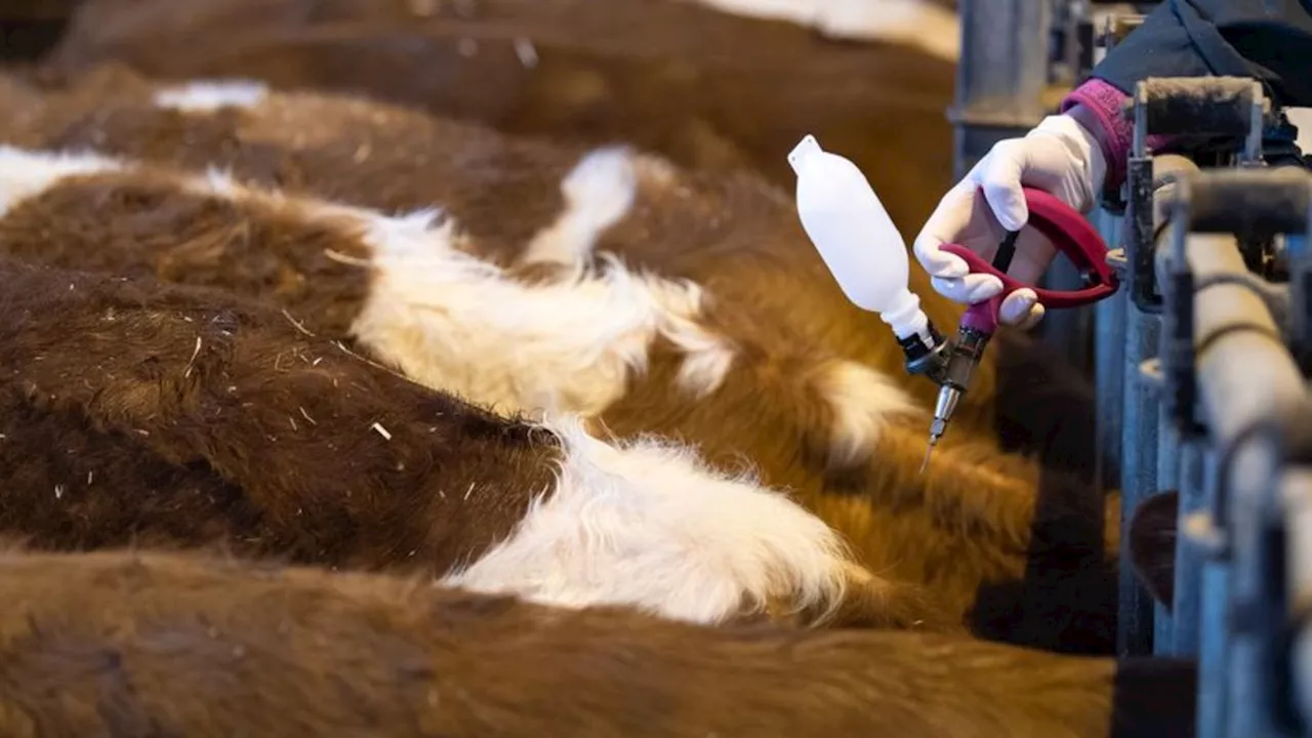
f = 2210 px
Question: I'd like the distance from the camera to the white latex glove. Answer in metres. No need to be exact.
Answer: Around 1.3 metres

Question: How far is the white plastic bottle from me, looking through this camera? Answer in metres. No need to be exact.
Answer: Around 1.3 metres

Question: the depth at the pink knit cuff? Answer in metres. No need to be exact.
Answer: Around 1.3 metres

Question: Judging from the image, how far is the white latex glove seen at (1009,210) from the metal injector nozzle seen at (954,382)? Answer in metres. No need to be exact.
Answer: Around 0.1 metres

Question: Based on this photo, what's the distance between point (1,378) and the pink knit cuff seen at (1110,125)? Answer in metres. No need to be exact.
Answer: Around 0.7 metres

